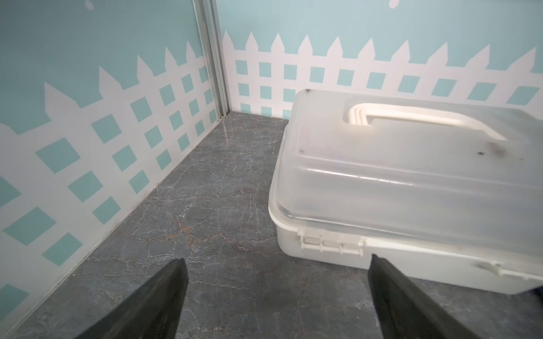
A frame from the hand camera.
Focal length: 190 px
(1) how far ahead of the gripper tips is the case at (410, 182) along its axis
I need it in centimetres.
Solution: 4.8 cm.
(2) To aim straight at the case at (410, 182), how far up or down in the gripper's own frame should the gripper travel? I need it in centimetres.
Solution: Up by 1.9 cm.
(3) How far sideways must you move the gripper to be aligned with the case at (410, 182)? I need it in centimetres.
Solution: Right by 9.3 cm.
